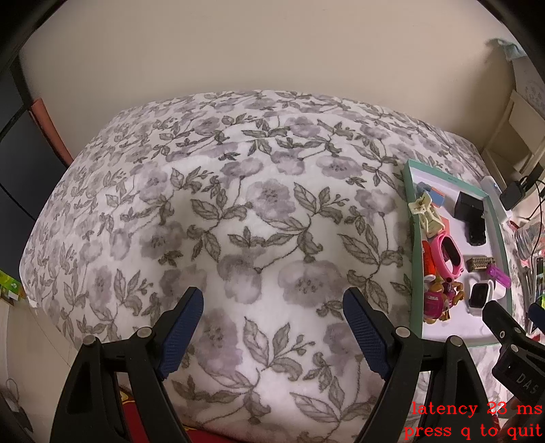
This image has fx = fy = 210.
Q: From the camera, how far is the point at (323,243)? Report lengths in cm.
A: 25.2 cm
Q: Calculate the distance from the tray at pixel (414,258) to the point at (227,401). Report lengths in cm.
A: 27.9 cm
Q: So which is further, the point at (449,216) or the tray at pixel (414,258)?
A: the point at (449,216)
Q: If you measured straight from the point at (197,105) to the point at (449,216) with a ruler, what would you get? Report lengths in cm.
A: 62.2 cm
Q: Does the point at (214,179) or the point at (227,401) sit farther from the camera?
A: the point at (214,179)
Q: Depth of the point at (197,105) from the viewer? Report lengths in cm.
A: 45.9 cm
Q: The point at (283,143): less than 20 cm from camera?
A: no
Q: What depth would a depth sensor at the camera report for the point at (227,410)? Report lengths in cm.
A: 16.1 cm
